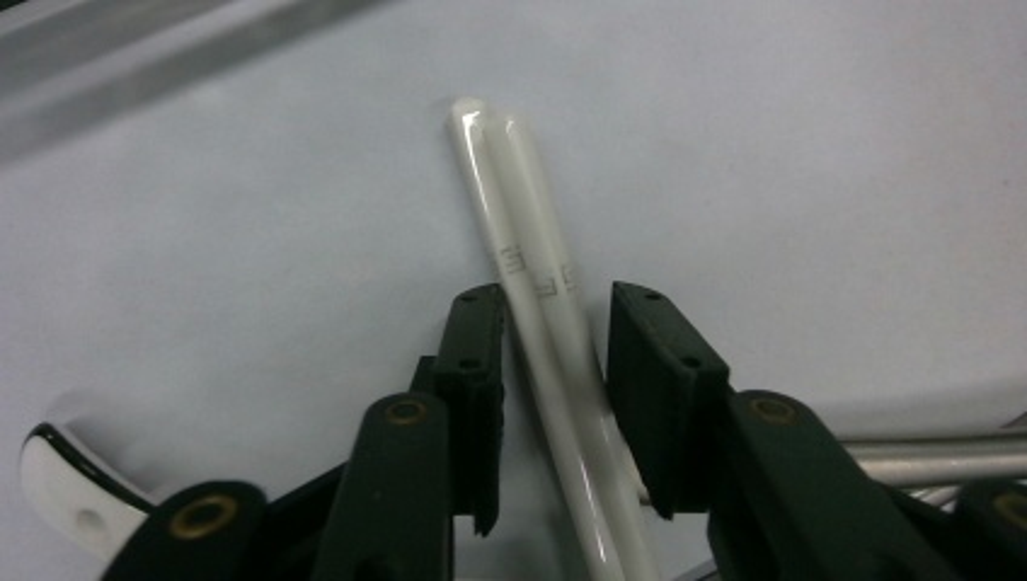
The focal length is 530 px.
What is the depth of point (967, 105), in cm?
12.5
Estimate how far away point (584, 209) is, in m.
0.112
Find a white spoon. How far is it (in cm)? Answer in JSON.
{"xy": [56, 466], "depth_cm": 9.6}
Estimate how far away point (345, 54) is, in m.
0.105
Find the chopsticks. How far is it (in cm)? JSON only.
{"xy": [521, 206], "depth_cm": 10.9}
